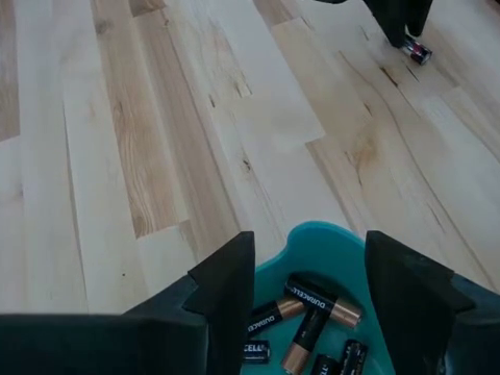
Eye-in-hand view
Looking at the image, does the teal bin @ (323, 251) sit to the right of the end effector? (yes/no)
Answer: yes
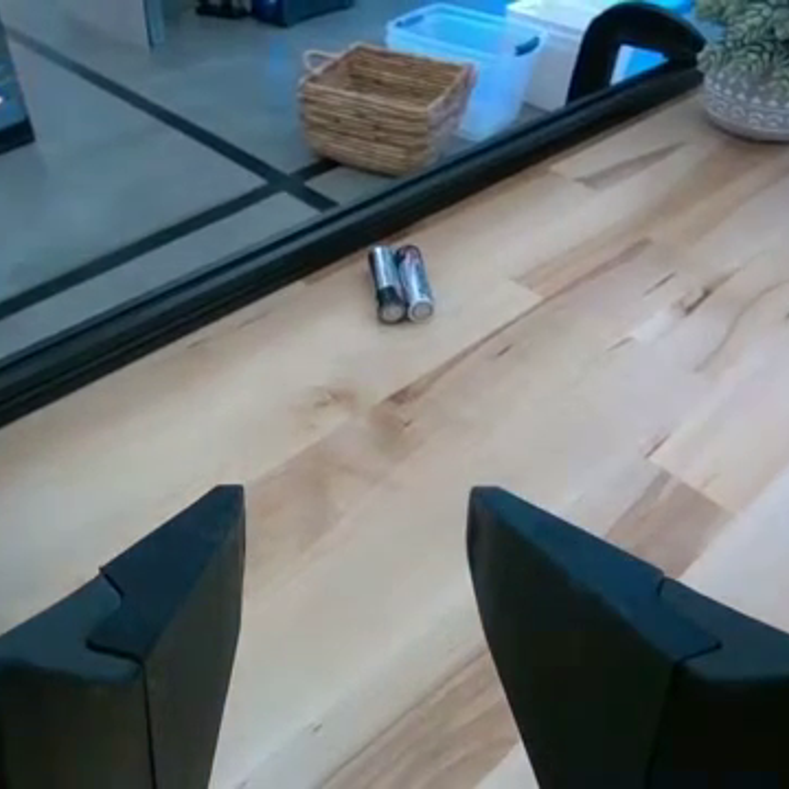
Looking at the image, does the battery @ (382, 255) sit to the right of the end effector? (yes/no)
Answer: yes
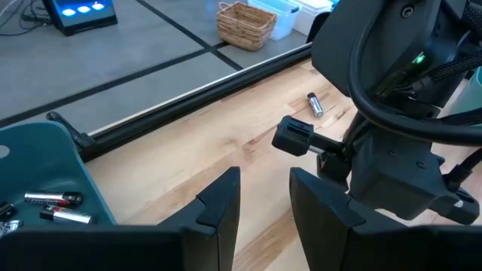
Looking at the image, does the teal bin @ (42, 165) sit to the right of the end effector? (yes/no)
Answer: no
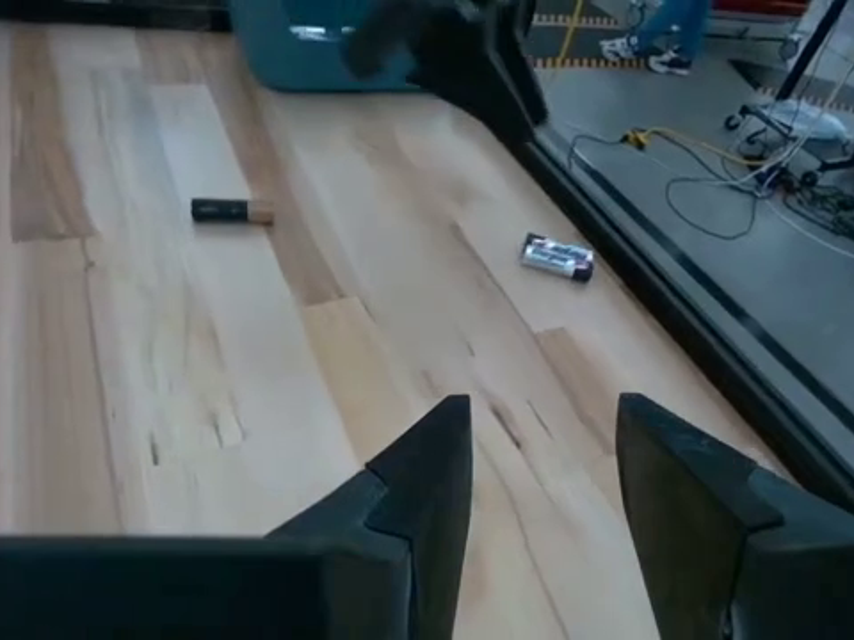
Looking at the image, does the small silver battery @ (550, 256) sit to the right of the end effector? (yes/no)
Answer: yes
